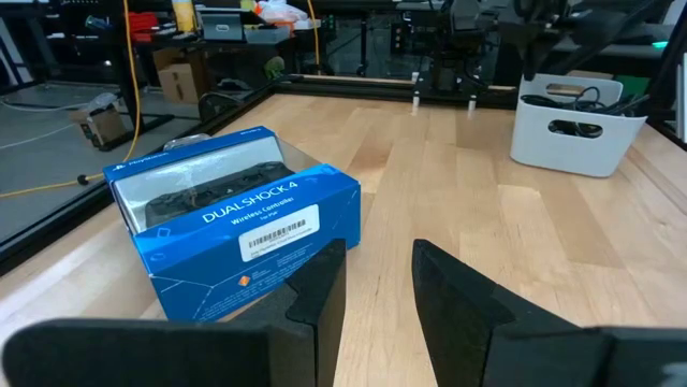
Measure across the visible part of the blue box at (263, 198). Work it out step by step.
Physical span: about 16.7 cm
Endpoints: (138, 253), (334, 168)
Span in pixels = sqrt((334 - 138)^2 + (253 - 168)^2) = 214 px
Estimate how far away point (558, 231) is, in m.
0.35
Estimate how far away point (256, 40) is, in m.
1.89
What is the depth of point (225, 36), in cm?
192.0
